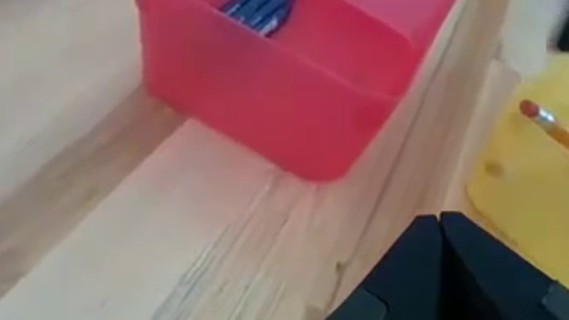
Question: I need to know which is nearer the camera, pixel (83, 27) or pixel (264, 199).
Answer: pixel (264, 199)

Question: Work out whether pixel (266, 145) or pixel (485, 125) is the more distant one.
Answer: pixel (485, 125)

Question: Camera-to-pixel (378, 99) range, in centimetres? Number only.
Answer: 22.8

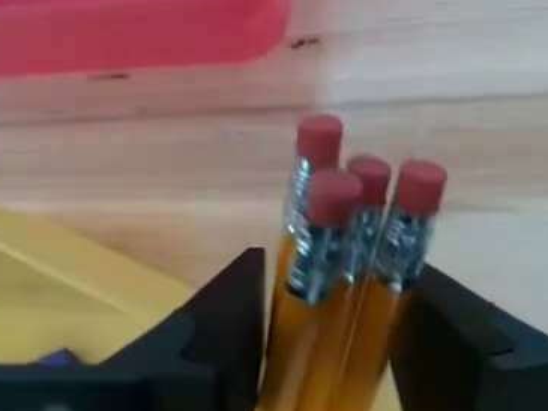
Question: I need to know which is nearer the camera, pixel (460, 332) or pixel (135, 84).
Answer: pixel (460, 332)

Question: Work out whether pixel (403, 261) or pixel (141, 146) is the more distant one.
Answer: pixel (141, 146)

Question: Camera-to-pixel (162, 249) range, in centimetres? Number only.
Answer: 19.4

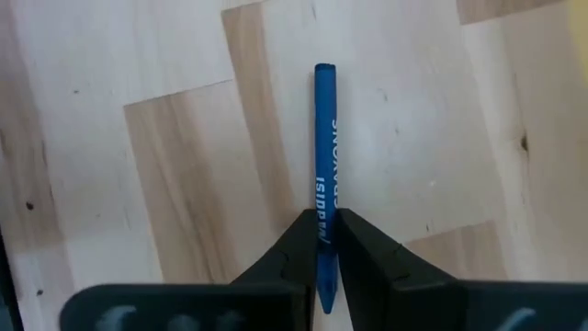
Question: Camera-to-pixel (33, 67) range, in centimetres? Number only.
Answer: 9.3

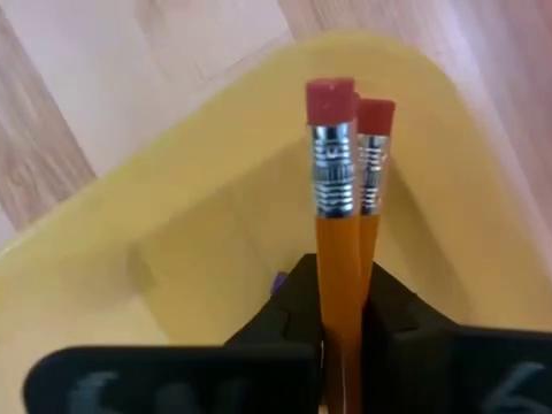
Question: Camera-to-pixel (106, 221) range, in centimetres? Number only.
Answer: 13.6

